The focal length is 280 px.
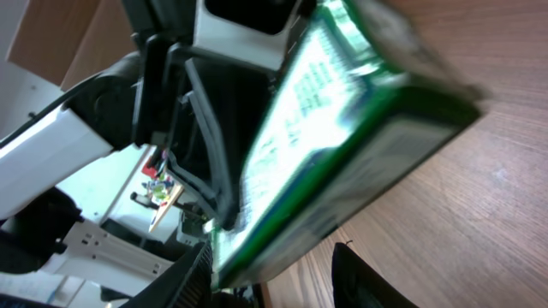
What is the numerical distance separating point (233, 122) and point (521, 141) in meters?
0.367

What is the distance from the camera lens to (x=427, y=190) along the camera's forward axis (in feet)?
1.242

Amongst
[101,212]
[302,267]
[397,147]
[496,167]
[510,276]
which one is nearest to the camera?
[397,147]

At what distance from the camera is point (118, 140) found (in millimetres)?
237

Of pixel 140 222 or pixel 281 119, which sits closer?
pixel 281 119

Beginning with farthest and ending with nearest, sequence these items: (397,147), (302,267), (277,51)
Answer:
(302,267), (277,51), (397,147)

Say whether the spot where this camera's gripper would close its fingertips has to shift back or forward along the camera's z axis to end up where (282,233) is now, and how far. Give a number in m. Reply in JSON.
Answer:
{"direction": "back", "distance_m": 0.027}

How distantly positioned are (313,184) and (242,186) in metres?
0.040

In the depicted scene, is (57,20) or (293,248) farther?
(57,20)

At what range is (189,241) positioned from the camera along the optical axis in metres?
2.330

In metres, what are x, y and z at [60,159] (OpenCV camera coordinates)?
(-0.193, 0.006, 0.251)

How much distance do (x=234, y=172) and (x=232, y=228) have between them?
0.060ft

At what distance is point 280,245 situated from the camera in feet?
0.245

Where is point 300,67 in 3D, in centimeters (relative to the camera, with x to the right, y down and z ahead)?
(0.7, -2.0, 6.3)

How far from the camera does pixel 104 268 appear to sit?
361mm

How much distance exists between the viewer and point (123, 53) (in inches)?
31.58

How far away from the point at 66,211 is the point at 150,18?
0.297 metres

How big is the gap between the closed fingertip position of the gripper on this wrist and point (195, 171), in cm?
5.7

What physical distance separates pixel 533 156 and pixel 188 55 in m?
0.370

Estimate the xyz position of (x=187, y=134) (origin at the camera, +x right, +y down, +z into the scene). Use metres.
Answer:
(-0.042, -0.009, 0.139)

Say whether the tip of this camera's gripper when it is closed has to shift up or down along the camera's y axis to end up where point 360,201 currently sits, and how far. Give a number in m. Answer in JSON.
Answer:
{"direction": "up", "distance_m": 0.024}

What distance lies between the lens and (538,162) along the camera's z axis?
11.56 inches

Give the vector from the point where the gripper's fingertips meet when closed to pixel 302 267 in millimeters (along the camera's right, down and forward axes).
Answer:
(57, 170, 403)

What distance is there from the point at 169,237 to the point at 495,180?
2.602 meters

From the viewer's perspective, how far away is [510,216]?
0.289 metres

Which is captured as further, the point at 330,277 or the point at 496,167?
the point at 330,277

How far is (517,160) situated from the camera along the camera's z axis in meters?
0.310
